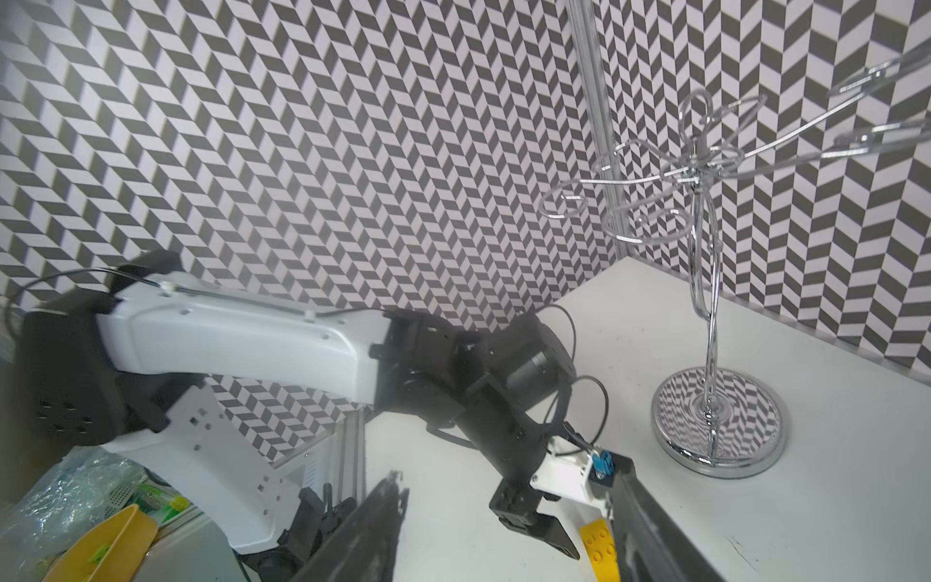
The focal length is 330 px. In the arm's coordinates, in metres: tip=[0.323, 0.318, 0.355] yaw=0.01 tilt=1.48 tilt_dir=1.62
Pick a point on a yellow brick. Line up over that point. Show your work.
Yellow brick: at (601, 548)
Where the gripper would land: below the image
Error right in the image: about 0.004 m
Error up in the image: about 0.108 m
Image right, in the arm's axes = (cos(yaw), sin(yaw)) = (cos(0.01), sin(0.01)) = (1.000, 0.010)
Image up, in the arm's axes = (-sin(yaw), cos(yaw)) = (-0.010, 1.000)
Move = error right * image right + error up * image up = 0.004 * (1.000, 0.010) + 0.108 * (-0.010, 1.000) = (0.003, 0.108) m
Target = tip + move = (0.323, 0.318) + (0.003, 0.108) = (0.326, 0.426) m
Length of the move = sqrt(0.003^2 + 0.108^2) = 0.108 m
Lined up already (within 0.02 m)? 0.108 >= 0.02, so no
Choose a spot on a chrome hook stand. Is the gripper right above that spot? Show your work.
Chrome hook stand: at (715, 423)
Where the gripper would land: below the image
Error right in the image: about 0.169 m
Error up in the image: about 0.202 m
Image right, in the arm's axes = (cos(yaw), sin(yaw)) = (cos(0.01), sin(0.01)) = (1.000, 0.010)
Image up, in the arm's axes = (-sin(yaw), cos(yaw)) = (-0.010, 1.000)
Move = error right * image right + error up * image up = 0.169 * (1.000, 0.010) + 0.202 * (-0.010, 1.000) = (0.167, 0.204) m
Target = tip + move = (0.323, 0.318) + (0.167, 0.204) = (0.490, 0.522) m
Length of the move = sqrt(0.167^2 + 0.204^2) = 0.264 m
Lined up (within 0.02 m)? 0.264 >= 0.02, so no
